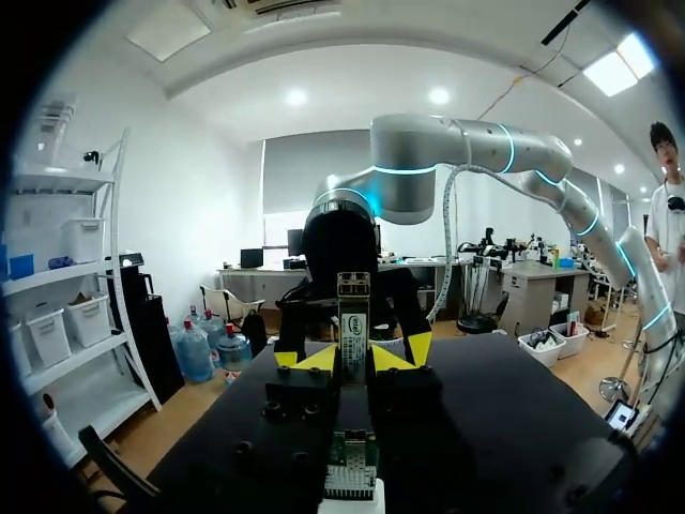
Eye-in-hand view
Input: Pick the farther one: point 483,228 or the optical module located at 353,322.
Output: point 483,228
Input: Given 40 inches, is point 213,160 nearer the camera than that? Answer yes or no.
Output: no
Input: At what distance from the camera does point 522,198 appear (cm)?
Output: approx. 250.7 centimetres
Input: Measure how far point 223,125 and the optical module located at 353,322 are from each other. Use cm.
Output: approx. 318.3 centimetres
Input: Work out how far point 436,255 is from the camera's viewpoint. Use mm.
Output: approx. 2778 millimetres
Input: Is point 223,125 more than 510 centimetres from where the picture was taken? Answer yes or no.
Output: no
